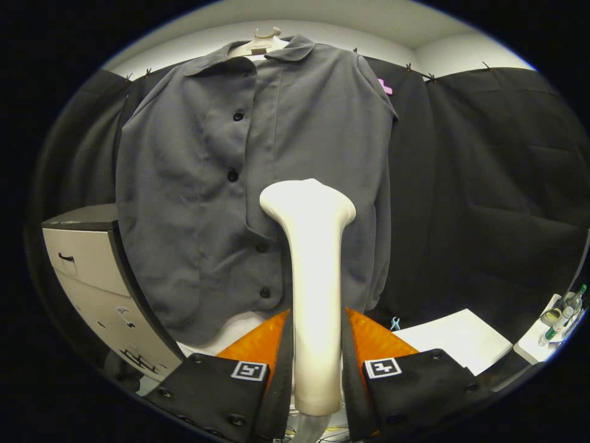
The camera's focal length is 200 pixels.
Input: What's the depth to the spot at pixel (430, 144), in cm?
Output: 86.4 cm
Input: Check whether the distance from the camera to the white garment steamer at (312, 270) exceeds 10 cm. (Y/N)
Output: Y
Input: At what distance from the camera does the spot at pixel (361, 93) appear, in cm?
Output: 22.9 cm
